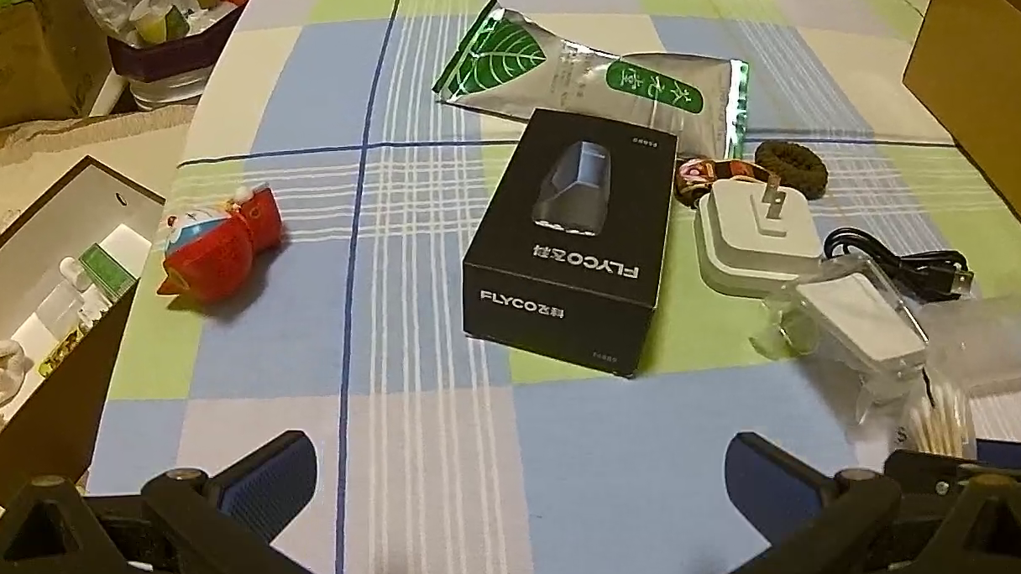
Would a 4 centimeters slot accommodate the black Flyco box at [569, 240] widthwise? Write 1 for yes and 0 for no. 0
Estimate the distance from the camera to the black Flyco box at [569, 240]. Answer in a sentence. The z-distance from the camera to the black Flyco box at [569, 240] is 25.9 centimeters.
